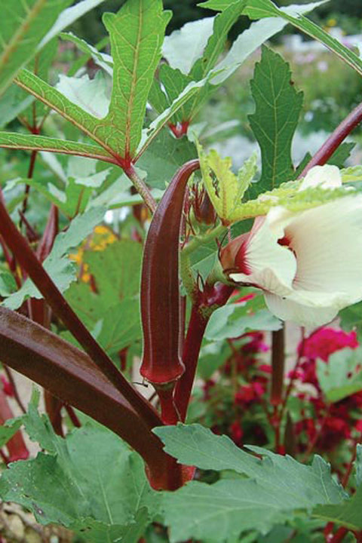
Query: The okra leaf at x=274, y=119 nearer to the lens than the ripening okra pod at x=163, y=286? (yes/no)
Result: No.
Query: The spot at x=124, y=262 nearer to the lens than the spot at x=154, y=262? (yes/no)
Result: No.
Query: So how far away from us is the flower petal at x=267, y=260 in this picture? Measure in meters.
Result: 0.611
